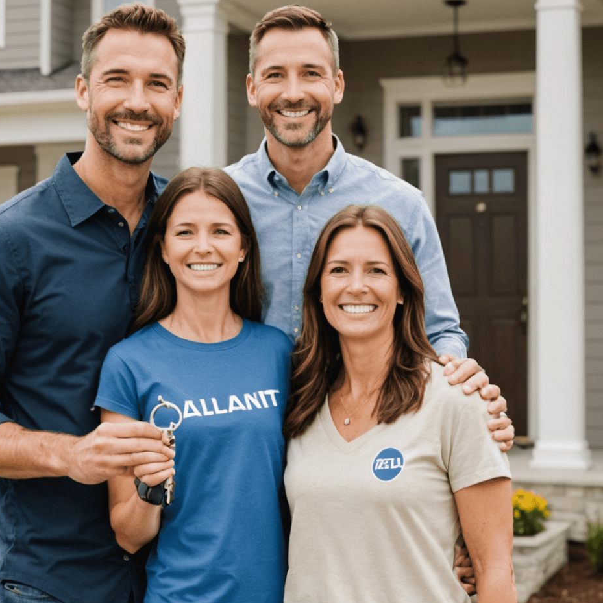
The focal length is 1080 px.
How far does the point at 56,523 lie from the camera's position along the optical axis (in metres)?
2.38

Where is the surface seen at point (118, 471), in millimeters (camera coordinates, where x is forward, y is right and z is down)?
(1998, -340, 316)

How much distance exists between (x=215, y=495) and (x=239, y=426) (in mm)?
152

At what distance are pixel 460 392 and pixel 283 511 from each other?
46 cm

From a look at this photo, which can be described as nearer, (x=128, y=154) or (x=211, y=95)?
(x=128, y=154)

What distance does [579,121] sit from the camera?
8500 mm

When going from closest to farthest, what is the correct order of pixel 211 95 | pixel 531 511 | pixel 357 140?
pixel 531 511 < pixel 211 95 < pixel 357 140

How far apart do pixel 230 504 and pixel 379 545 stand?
32 cm

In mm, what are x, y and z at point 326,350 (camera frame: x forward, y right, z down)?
(2455, 57, 111)

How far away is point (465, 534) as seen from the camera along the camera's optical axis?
2266 mm

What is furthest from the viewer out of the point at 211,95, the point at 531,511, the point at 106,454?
the point at 211,95

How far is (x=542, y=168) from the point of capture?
8.26 metres

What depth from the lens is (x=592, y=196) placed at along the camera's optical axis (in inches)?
395

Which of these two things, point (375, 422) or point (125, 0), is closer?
point (375, 422)

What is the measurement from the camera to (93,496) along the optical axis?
2.41 meters

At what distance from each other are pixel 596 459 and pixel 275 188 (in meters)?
6.95

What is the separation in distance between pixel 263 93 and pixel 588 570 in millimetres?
5741

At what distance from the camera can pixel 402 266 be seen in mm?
2397

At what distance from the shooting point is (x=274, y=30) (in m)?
2.70

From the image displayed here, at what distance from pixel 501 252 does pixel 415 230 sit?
304 inches

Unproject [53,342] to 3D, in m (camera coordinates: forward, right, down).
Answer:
(2.38, -0.55, 0.09)

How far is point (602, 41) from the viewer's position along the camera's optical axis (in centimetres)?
1005
